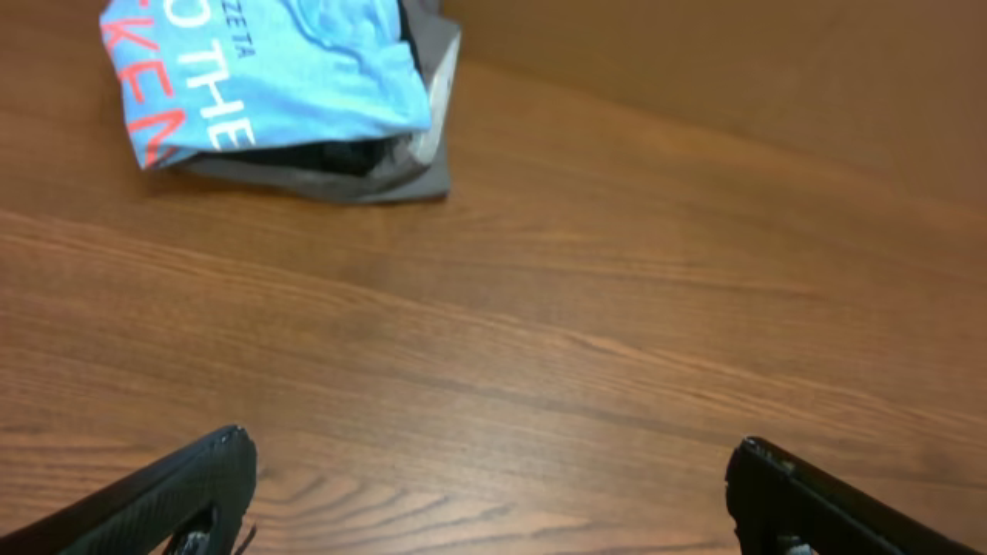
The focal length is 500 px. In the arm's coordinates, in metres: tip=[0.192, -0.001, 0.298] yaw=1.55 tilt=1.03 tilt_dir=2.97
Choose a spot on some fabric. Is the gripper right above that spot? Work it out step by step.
Fabric: at (258, 74)
Spot straight below the gripper: (384, 550)
Error right in the image ≈ -0.149 m
Error up in the image ≈ 0.332 m
Image right, in the arm's axes = (cos(yaw), sin(yaw)) = (cos(1.55), sin(1.55)) = (0.021, 1.000)
Image up, in the arm's axes = (-sin(yaw), cos(yaw)) = (-1.000, 0.021)
Move = error right * image right + error up * image up = -0.149 * (0.021, 1.000) + 0.332 * (-1.000, 0.021) = (-0.335, -0.142) m
New position = tip + move = (0.192, -0.001) + (-0.335, -0.142) = (-0.143, -0.143) m
Length of the move = sqrt((-0.335)^2 + (-0.142)^2) = 0.364 m
Lined up (within 0.02 m)? 0.364 >= 0.02, so no
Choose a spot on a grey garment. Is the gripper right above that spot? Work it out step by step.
Grey garment: at (409, 176)
Spot straight below the gripper: (384, 550)
Error right in the image ≈ -0.017 m (measured in the arm's xy plane; from this camera angle, the point appears right of the landing spot)
Error up in the image ≈ 0.316 m
Image right, in the arm's axes = (cos(yaw), sin(yaw)) = (cos(1.55), sin(1.55)) = (0.021, 1.000)
Image up, in the arm's axes = (-sin(yaw), cos(yaw)) = (-1.000, 0.021)
Move = error right * image right + error up * image up = -0.017 * (0.021, 1.000) + 0.316 * (-1.000, 0.021) = (-0.316, -0.010) m
New position = tip + move = (0.192, -0.001) + (-0.316, -0.010) = (-0.124, -0.011) m
Length of the move = sqrt((-0.316)^2 + (-0.010)^2) = 0.316 m
Lined up (within 0.02 m)? 0.316 >= 0.02, so no
